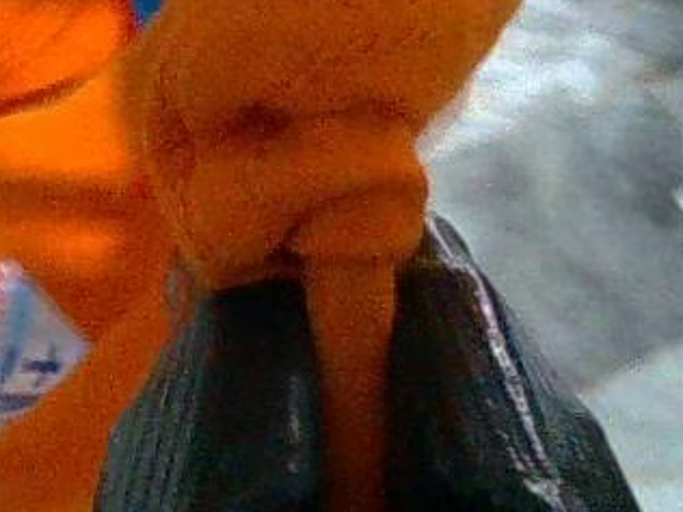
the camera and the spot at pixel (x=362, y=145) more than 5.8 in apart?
No

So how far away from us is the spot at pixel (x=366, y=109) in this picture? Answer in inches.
2.7

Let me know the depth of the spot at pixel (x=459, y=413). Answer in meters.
0.063

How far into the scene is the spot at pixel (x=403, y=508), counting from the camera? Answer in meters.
0.066

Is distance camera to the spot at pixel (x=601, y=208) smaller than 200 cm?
Yes

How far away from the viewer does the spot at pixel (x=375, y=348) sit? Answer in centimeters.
7.0

